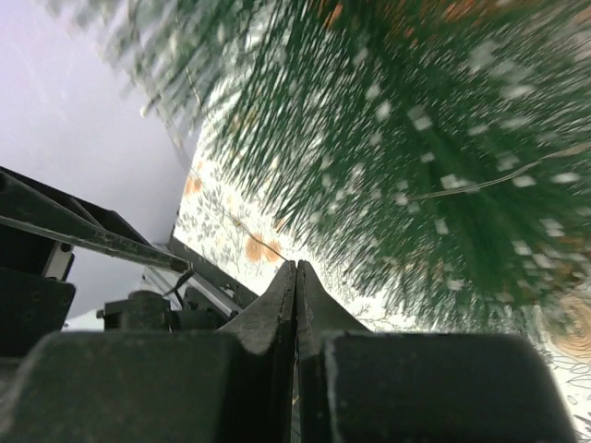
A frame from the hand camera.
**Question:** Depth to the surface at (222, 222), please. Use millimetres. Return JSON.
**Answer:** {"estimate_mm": 565}

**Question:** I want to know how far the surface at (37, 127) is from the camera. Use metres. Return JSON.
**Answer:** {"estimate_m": 0.584}

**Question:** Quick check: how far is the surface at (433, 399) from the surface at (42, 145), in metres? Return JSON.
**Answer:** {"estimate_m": 0.730}

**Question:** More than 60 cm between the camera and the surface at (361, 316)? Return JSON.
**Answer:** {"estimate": false}

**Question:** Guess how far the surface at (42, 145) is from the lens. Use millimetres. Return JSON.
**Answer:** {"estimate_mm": 594}

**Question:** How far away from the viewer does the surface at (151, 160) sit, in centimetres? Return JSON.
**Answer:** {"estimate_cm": 71.2}

